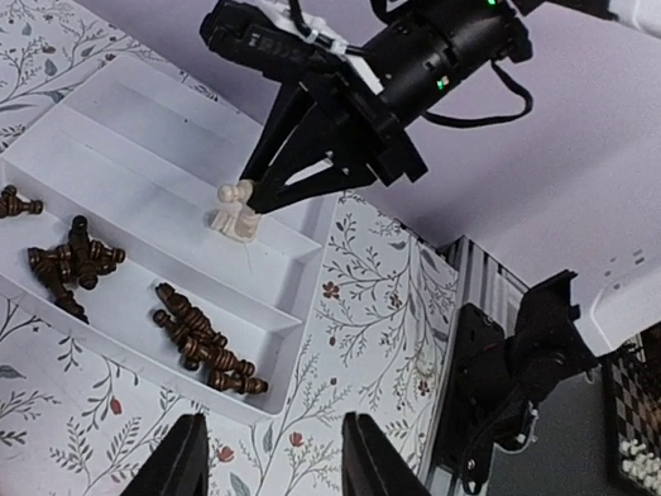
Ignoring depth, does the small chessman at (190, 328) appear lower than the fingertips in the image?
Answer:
No.
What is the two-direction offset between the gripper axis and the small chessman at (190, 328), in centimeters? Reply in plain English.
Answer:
To center the small chessman at (190, 328) on the tool axis, the gripper moves 6.0 centimeters to the left and 11.1 centimeters down.
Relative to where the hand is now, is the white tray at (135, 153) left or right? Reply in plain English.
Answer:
For alignment with the white tray at (135, 153), the direction of travel is left.
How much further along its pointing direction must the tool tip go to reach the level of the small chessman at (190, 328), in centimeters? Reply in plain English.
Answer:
The small chessman at (190, 328) lies ahead of the gripper tips, along the gripper axis, by 16.7 centimeters.
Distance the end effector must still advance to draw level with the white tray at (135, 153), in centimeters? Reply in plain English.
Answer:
The approach depth from the fingertips to the white tray at (135, 153) is about 27.7 centimeters.
